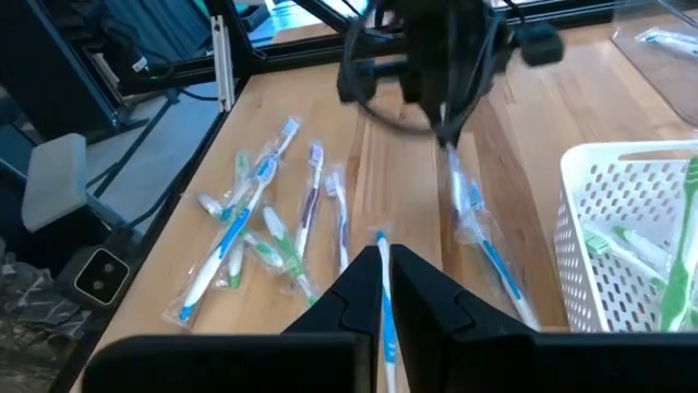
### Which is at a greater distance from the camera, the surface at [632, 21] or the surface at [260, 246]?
Between the surface at [260, 246] and the surface at [632, 21], the one that lies farther from the camera is the surface at [632, 21].

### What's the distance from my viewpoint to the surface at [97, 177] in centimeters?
The distance between the camera and the surface at [97, 177] comes out to 202.9 centimeters.

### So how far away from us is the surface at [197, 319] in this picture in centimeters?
The distance from the camera to the surface at [197, 319] is 31.9 centimeters.

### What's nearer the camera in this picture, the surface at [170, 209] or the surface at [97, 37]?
Checking the surface at [170, 209] against the surface at [97, 37], the one with less depth is the surface at [170, 209].

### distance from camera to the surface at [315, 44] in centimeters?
The z-distance from the camera to the surface at [315, 44] is 62.2 centimeters.

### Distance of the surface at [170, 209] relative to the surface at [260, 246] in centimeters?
Straight-line distance, the surface at [260, 246] to the surface at [170, 209]: 17.5 centimeters.

